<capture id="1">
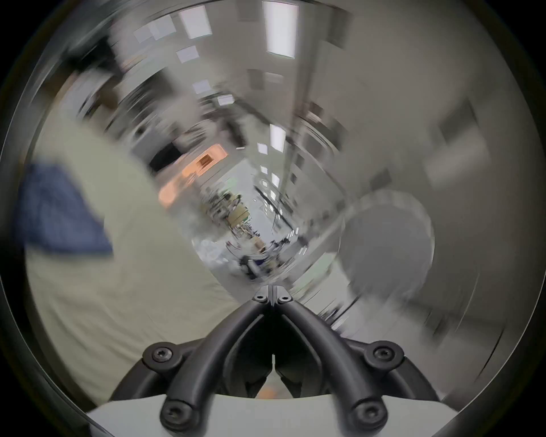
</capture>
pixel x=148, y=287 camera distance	0.466 meters.
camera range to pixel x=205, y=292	0.970 meters.
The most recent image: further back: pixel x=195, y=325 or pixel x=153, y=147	Pixel x=153, y=147.
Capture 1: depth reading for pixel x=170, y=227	1.018 meters.
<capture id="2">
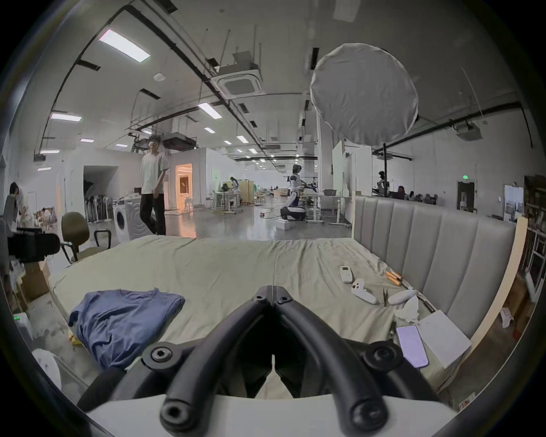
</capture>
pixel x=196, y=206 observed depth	6.523 meters.
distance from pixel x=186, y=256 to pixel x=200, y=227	3.192 meters.
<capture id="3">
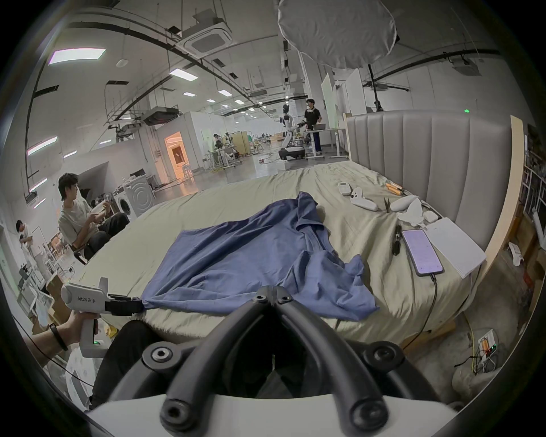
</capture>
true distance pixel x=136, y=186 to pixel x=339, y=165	3.069 meters.
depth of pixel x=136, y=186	2.129 meters.
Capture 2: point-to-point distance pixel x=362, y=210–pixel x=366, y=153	2.155 meters.
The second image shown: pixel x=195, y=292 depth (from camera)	0.549 meters.
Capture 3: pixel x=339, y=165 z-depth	1.049 meters.
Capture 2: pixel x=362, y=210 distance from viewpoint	1.019 meters.
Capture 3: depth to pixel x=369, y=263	0.318 meters.
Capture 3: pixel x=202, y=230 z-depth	0.611 meters.
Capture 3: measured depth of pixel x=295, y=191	0.786 meters.
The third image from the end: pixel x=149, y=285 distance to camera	0.483 meters.
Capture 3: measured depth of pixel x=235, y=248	0.476 meters.
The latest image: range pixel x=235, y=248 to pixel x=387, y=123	0.833 meters.
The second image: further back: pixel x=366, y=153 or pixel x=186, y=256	Pixel x=366, y=153.
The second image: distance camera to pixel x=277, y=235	3.062 meters.
